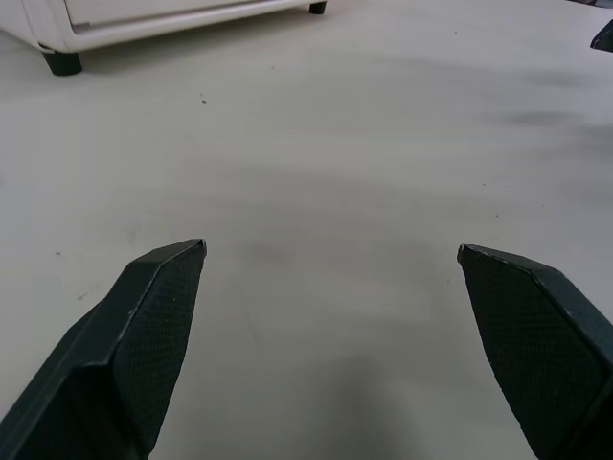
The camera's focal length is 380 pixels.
Operator: From where this photo was taken, how far away is the surface at (238, 16)?
Robot: about 27 cm
Operator: What's farther from the viewpoint: the surface at (306, 364) or the surface at (110, 304)?
Robot: the surface at (306, 364)
Operator: The surface at (127, 235) or the surface at (165, 334), which one's closer?
Robot: the surface at (165, 334)
